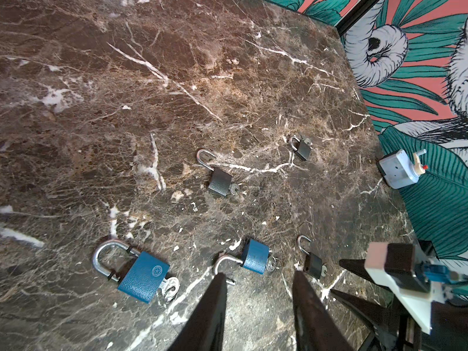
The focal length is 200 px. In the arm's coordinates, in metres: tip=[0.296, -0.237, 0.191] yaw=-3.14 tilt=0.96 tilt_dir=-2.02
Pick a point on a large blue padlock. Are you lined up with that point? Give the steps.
Large blue padlock: pixel (144, 279)
Where the gripper would land if it went straight down: (174, 263)
Gap right in the image ≈ -0.030 m
Gap up in the image ≈ -0.013 m
Image right, in the arm's axes = (cos(yaw), sin(yaw)) = (cos(-3.14), sin(-3.14)) = (-1.000, -0.002)
Image up, in the arm's axes = (-sin(yaw), cos(yaw)) = (0.002, -1.000)
Move = gap right * image right + gap up * image up = -0.030 * (-1.000, -0.002) + (-0.013) * (0.002, -1.000) = (0.030, 0.013) m
Target = tip + move = (0.296, -0.237) + (0.030, 0.013) = (0.326, -0.224) m
Length of the move = sqrt(0.030^2 + 0.013^2) = 0.033 m
Lined up (within 0.02 m)? 0.033 >= 0.02, so no
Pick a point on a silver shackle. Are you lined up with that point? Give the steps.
Silver shackle: pixel (117, 243)
Where the gripper would land if it went straight down: (174, 263)
Gap right in the image ≈ -0.060 m
Gap up in the image ≈ 0.020 m
Image right, in the arm's axes = (cos(yaw), sin(yaw)) = (cos(-3.14), sin(-3.14)) = (-1.000, -0.002)
Image up, in the arm's axes = (-sin(yaw), cos(yaw)) = (0.002, -1.000)
Move = gap right * image right + gap up * image up = -0.060 * (-1.000, -0.002) + 0.020 * (0.002, -1.000) = (0.060, -0.020) m
Target = tip + move = (0.296, -0.237) + (0.060, -0.020) = (0.356, -0.257) m
Length of the move = sqrt(0.060^2 + (-0.020)^2) = 0.063 m
Lined up (within 0.02 m)? 0.063 >= 0.02, so no
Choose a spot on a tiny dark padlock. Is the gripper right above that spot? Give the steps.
Tiny dark padlock: pixel (314, 267)
Where the gripper would land if it went straight down: (174, 263)
Gap right in the image ≈ 0.221 m
Gap up in the image ≈ -0.012 m
Image right, in the arm's axes = (cos(yaw), sin(yaw)) = (cos(-3.14), sin(-3.14)) = (-1.000, -0.002)
Image up, in the arm's axes = (-sin(yaw), cos(yaw)) = (0.002, -1.000)
Move = gap right * image right + gap up * image up = 0.221 * (-1.000, -0.002) + (-0.012) * (0.002, -1.000) = (-0.221, 0.012) m
Target = tip + move = (0.296, -0.237) + (-0.221, 0.012) = (0.075, -0.225) m
Length of the move = sqrt((-0.221)^2 + 0.012^2) = 0.221 m
Lined up (within 0.02 m)? 0.221 >= 0.02, so no
